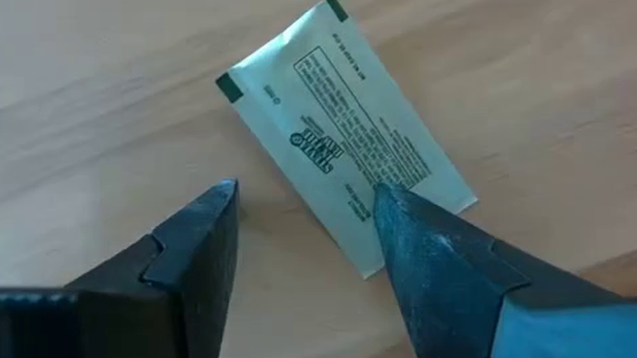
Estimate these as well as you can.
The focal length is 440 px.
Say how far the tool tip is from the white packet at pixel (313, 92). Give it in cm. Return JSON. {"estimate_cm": 2.9}
